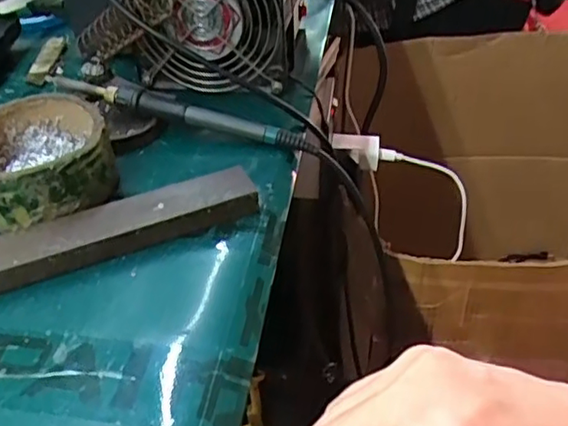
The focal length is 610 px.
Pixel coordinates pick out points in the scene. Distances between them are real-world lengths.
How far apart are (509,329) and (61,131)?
49.1 cm

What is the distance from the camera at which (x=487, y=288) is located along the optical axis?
1.994 ft

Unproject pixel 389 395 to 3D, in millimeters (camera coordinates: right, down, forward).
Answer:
(32, 56, 186)

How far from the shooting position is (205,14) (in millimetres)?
431

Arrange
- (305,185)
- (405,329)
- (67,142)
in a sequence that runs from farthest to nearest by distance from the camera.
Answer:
(405,329), (305,185), (67,142)

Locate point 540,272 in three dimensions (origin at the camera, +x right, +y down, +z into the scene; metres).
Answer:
(0.250, 0.058, 0.594)

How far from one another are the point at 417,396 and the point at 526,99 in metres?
0.94

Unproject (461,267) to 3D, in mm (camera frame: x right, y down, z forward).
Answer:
(173, 53, 594)

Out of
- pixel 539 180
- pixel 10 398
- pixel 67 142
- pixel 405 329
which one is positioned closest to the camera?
pixel 10 398

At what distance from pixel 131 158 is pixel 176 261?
10.6 cm

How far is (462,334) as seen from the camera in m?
0.65

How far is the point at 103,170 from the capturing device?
0.37 metres

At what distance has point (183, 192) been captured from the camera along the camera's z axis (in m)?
0.36

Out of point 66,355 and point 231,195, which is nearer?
point 66,355

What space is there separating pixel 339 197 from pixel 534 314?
0.24m

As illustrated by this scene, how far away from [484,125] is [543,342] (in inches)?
19.62

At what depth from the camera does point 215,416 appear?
26.8cm

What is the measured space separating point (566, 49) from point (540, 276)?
1.527 ft

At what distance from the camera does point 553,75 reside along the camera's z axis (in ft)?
3.13

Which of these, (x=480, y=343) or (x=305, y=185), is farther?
(x=480, y=343)

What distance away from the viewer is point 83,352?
0.958 feet

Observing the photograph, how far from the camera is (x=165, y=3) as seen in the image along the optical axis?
42.4 centimetres

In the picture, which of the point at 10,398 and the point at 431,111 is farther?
the point at 431,111
